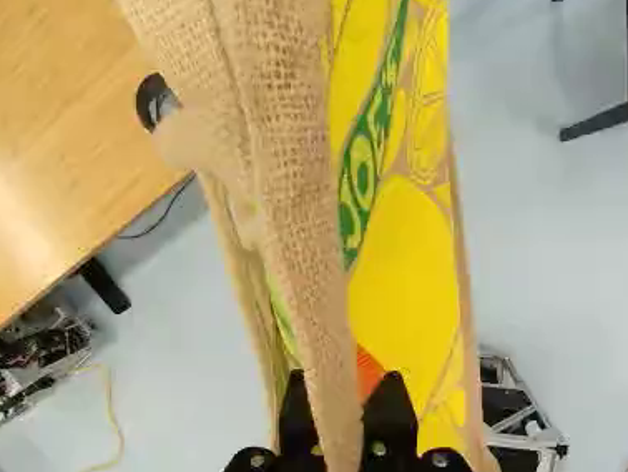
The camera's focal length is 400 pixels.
1. Tell me the distance from the viewpoint to point (557, 108). Report lengths in metres. A rough figure will do. Use a full sentence.
Point (557, 108) lies at roughly 1.19 m from the camera.
2. Tell me the distance from the viewpoint to point (65, 228). Report lengths in metres. A rough figure will do. Use a full sentence.
Point (65, 228) lies at roughly 0.74 m from the camera.
3. Tell me the distance from the viewpoint to point (44, 59). Report lengths in metres. A rough figure will do. Use a full sentence.
Point (44, 59) lies at roughly 0.71 m from the camera.
4. Tell me the distance from the viewpoint to point (215, 363). Report lengths in metres. A rough figure will do. Use a full sentence.
Point (215, 363) lies at roughly 1.51 m from the camera.
5. Tell me the distance from the viewpoint to point (535, 200). Report lengths in metres. A rough figure will do. Use a full sentence.
Point (535, 200) lies at roughly 1.23 m from the camera.
6. Tell me the distance from the viewpoint to point (9, 261). Report lengths in metres. A rough figure will do. Use a full sentence.
Point (9, 261) lies at roughly 0.77 m from the camera.
7. Camera-to-point (603, 296) range, in metres? A rough figure will do. Use a full sentence.
The depth of point (603, 296) is 1.21 m.
8. how far between point (557, 108) and point (65, 228)
Report lengths in metres. A rough figure will do. Use a full sentence.
Point (557, 108) and point (65, 228) are 1.30 m apart.
